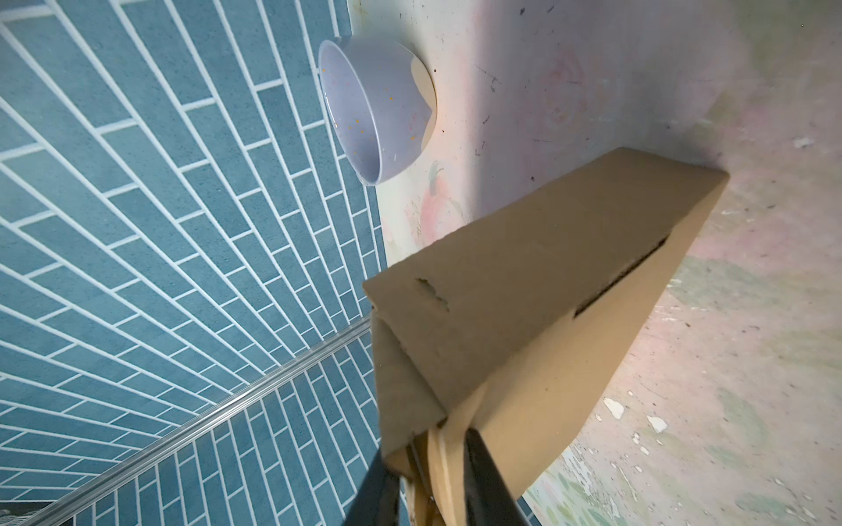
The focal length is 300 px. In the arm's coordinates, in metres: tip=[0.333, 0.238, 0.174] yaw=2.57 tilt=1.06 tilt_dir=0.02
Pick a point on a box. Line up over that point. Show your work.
Box: pixel (547, 283)
Where the gripper would land: (694, 228)
Error right in the picture ≈ -0.012 m
Error up in the picture ≈ 0.026 m (as if seen from straight overhead; perspective puts the point's pixel below the landing spot)
Picture right, in the arm's axes = (cos(yaw), sin(yaw)) = (cos(2.57), sin(2.57)) = (-0.841, 0.541)
Picture up, in the arm's axes = (-sin(yaw), cos(yaw)) = (-0.541, -0.841)
Move = error right × picture right + error up × picture up = -0.012 × (-0.841, 0.541) + 0.026 × (-0.541, -0.841) = (-0.004, -0.028) m
Goal = tip + move = (0.333, 0.238) + (-0.004, -0.028) = (0.329, 0.210) m
Distance to move = √((-0.004)² + (-0.028)²) = 0.028 m
Lined up to begin with (within 0.02 m)? 0.028 ≥ 0.02, so no
